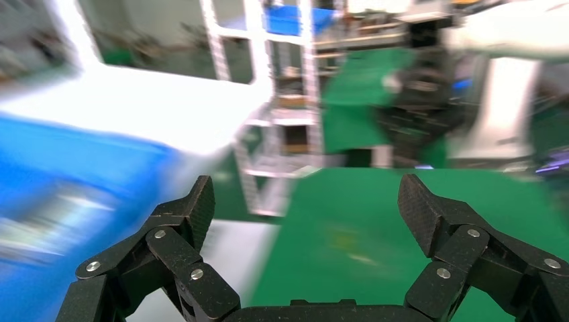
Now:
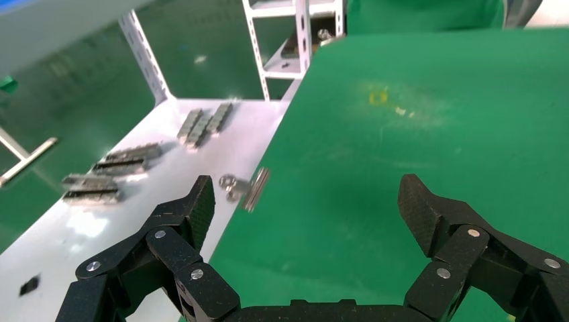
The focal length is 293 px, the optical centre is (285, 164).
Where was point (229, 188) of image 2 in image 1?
out of view
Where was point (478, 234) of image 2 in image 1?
on the gripper
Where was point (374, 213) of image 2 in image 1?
out of view
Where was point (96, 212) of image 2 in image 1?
out of view
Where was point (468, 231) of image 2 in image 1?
on the gripper
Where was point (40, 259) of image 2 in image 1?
out of view
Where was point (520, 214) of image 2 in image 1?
out of view
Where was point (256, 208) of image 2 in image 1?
out of view
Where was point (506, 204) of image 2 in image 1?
out of view
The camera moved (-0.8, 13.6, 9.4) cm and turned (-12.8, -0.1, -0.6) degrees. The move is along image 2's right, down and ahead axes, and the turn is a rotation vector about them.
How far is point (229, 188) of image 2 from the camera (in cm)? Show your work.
In image 1: out of view, so can't triangulate
Depth by eye ≈ 41.8 cm
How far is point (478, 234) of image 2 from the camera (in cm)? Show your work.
In image 1: it moves with the camera, so can't triangulate
Depth by eye ≈ 10.3 cm
